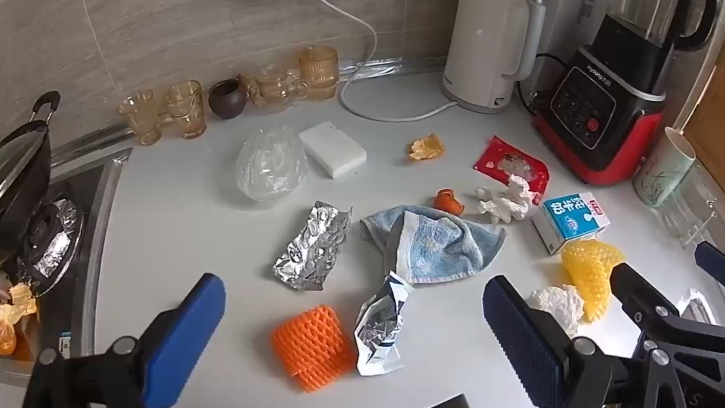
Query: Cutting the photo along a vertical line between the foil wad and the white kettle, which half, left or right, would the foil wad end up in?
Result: Left
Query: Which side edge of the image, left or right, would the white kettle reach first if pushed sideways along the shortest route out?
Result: Right
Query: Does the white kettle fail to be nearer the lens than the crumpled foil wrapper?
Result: Yes
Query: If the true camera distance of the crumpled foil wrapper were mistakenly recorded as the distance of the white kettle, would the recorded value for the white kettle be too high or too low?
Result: Too low
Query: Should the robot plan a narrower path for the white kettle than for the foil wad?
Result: No
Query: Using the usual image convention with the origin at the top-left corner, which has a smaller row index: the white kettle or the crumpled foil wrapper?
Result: The white kettle
